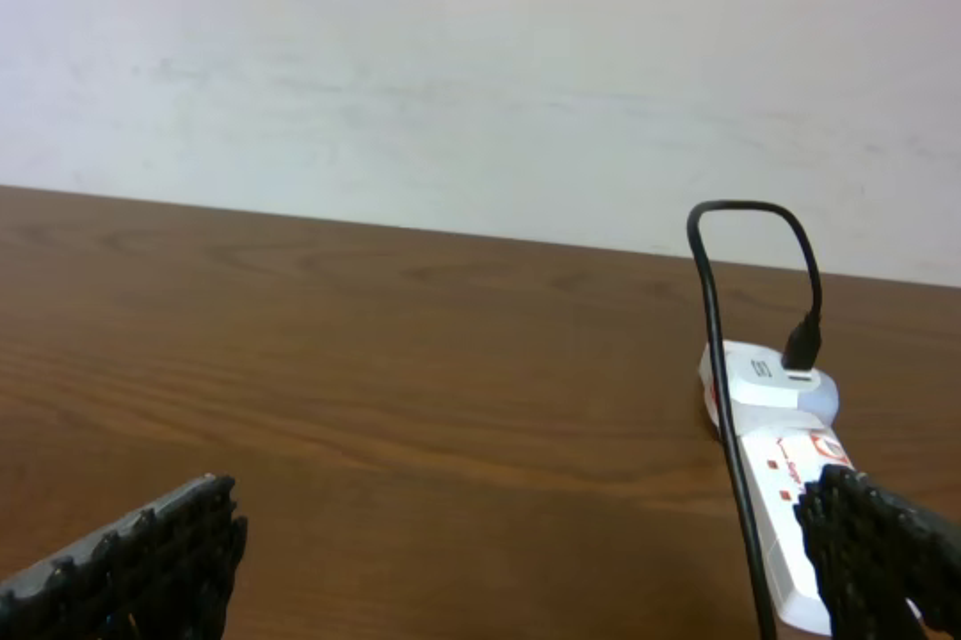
- How far is the black plug seen at <807, 338> from my fingertips?
- ~11.5 inches.
